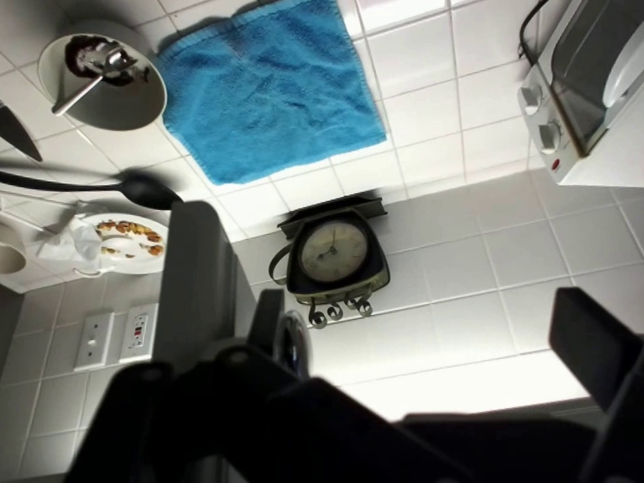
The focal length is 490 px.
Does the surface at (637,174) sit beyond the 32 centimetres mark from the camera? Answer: Yes.
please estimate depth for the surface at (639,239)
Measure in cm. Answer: It's 77.6 centimetres away.
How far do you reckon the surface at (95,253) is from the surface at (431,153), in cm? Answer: Best guess: 62.5 centimetres.
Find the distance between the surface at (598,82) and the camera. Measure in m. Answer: Looks like 0.557 metres.
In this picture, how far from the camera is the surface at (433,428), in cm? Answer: The camera is 9.3 centimetres from the surface at (433,428).
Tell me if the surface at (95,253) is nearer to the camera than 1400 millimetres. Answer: Yes.
